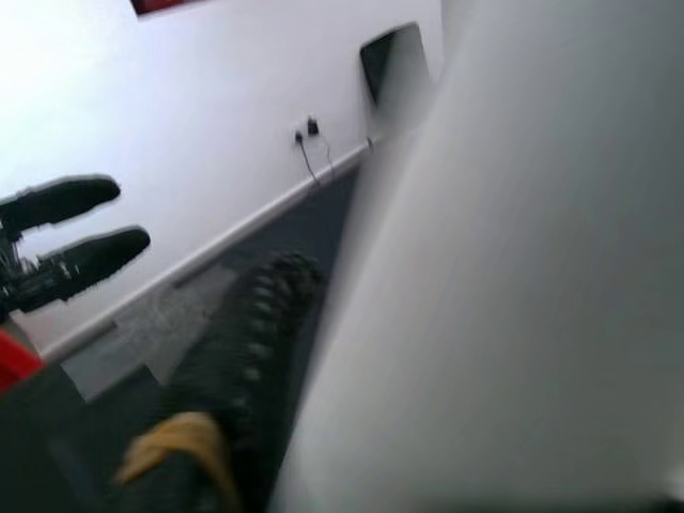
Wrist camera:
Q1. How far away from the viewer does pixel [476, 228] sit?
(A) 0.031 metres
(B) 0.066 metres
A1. (B)

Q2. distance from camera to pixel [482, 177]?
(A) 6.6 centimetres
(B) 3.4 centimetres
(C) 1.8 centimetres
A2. (A)

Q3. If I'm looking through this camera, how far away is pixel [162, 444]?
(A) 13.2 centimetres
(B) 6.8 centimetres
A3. (B)

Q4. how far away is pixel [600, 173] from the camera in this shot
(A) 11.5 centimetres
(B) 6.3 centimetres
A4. (B)

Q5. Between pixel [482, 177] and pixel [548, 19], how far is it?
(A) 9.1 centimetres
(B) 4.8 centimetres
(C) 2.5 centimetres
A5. (C)

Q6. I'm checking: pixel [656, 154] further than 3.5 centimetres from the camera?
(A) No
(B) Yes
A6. (B)

